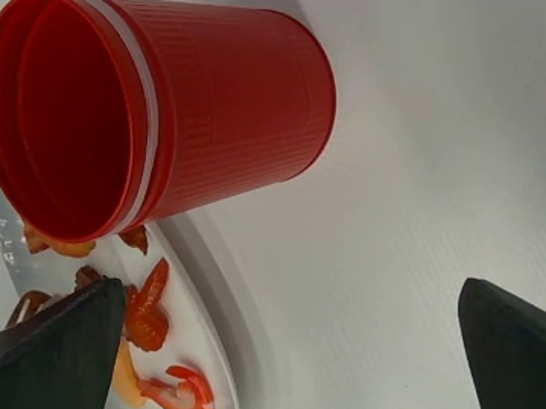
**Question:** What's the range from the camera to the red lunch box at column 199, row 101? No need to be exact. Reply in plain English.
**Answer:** Approximately 0.24 meters.

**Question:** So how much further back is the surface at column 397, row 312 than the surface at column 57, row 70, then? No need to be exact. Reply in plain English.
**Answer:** It's 0.05 meters deeper.

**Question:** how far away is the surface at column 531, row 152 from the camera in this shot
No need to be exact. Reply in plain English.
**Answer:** 0.28 meters from the camera.

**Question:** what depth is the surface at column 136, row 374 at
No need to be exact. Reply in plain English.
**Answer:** I'd say 0.49 meters.

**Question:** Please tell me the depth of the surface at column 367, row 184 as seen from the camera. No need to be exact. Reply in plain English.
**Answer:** Estimated at 0.34 meters.

